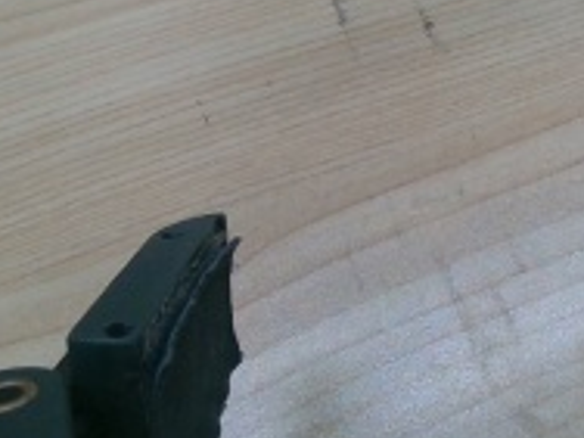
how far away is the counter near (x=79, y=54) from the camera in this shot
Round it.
19 cm.
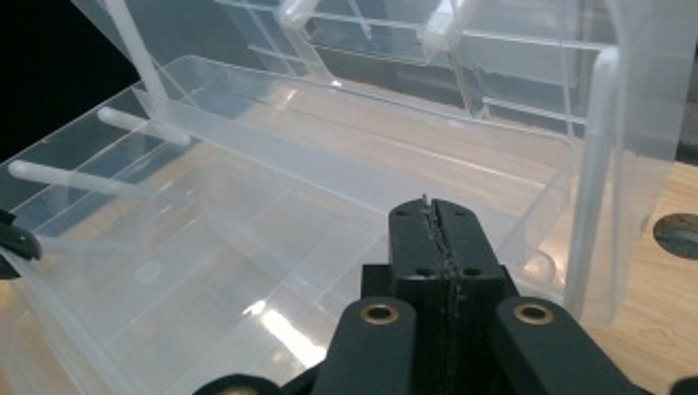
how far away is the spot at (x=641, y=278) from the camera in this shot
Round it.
32 cm.
